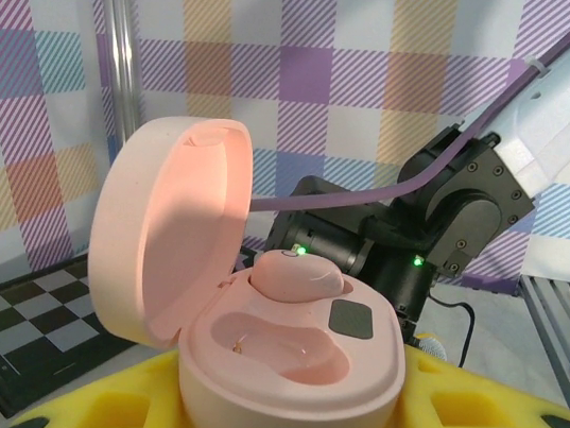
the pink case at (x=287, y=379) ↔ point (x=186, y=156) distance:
4.5 centimeters
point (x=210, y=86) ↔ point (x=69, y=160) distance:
27.0 centimeters
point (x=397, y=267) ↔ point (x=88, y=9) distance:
67.6 centimeters
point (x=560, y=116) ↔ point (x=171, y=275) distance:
26.3 centimeters
